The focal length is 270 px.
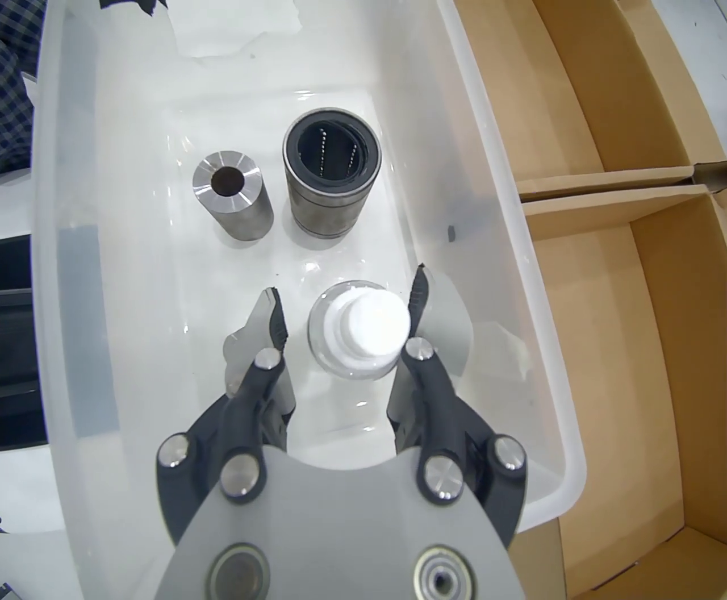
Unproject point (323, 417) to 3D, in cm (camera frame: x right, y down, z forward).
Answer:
(-2.0, 9.2, 19.2)

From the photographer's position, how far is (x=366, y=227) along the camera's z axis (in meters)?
0.212

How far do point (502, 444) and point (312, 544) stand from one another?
51mm

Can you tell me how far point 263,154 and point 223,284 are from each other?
4.14 inches

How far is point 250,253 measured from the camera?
198mm

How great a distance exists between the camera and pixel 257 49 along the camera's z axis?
178mm

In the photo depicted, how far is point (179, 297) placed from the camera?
18.7 centimetres

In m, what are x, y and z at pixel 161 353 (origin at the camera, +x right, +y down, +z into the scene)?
(-0.128, 0.044, 0.181)

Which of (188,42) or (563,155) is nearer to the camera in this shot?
(188,42)

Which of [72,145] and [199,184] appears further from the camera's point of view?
[199,184]

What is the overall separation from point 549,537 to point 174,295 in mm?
281

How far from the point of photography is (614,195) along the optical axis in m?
0.163

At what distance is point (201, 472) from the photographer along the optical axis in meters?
0.065

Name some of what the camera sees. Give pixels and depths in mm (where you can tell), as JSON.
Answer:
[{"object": "clear plastic bin", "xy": [493, 171]}, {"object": "black-lined linear bearing", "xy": [330, 171], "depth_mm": 170}, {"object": "smaller steel bushing", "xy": [230, 195], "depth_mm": 160}]

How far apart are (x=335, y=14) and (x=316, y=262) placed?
16.3 centimetres

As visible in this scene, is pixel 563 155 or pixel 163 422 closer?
pixel 163 422

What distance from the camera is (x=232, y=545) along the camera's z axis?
0.047 metres

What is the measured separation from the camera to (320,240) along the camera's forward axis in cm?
20.6
